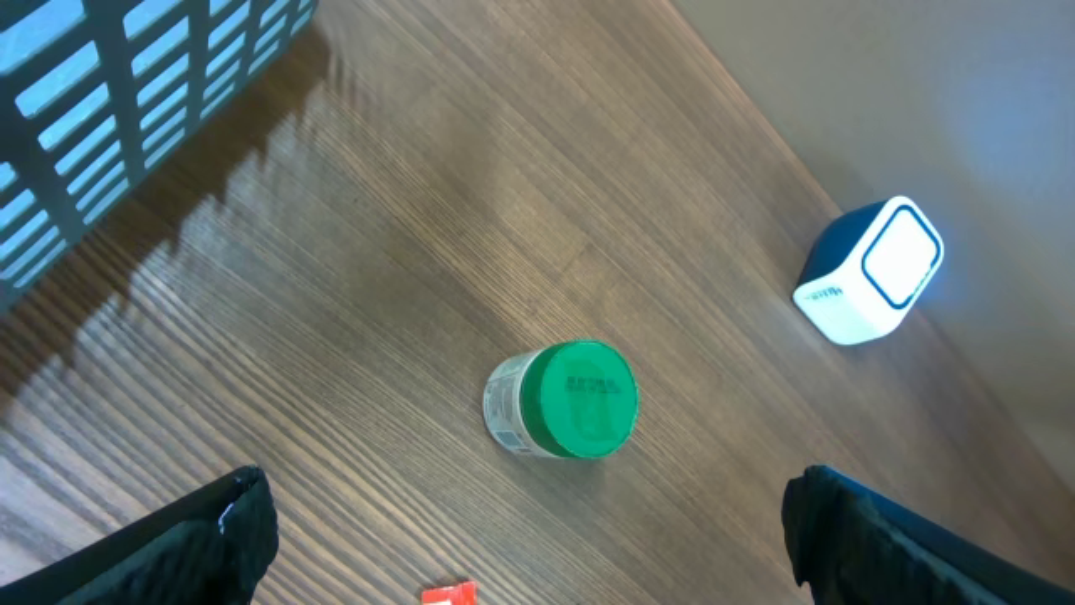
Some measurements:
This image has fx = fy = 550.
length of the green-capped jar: 9.7 cm.
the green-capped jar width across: 6.1 cm.
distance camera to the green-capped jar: 29.6 cm.
